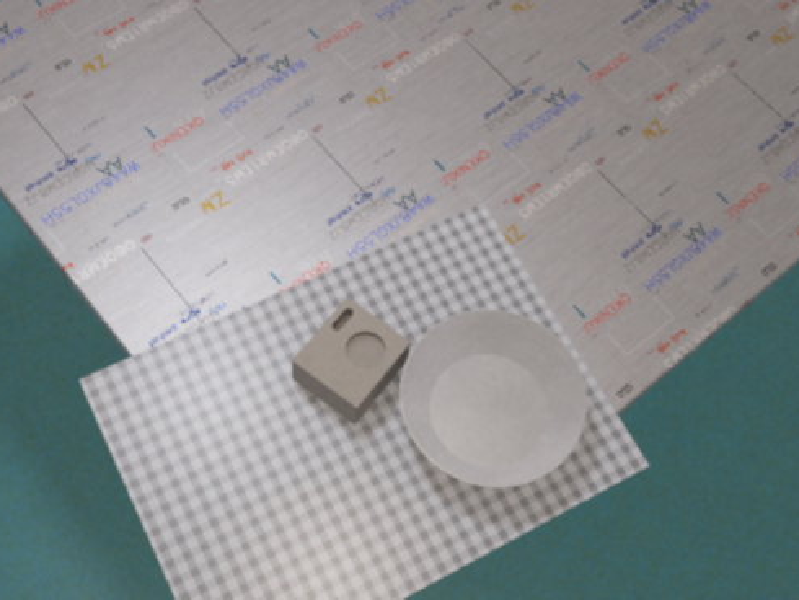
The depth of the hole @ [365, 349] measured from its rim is 0.3 inches.
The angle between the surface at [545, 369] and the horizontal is 50°.
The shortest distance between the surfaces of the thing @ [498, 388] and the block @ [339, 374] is 0.2 inches.
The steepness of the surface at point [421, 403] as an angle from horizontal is 49°.
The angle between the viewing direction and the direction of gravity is 26°.
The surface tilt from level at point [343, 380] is 0°.
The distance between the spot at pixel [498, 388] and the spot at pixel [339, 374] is 6.1 inches.
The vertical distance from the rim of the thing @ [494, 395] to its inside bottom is 1.5 inches.
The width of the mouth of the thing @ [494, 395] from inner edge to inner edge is 6.7 inches.
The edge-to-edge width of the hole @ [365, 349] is 1.5 inches.
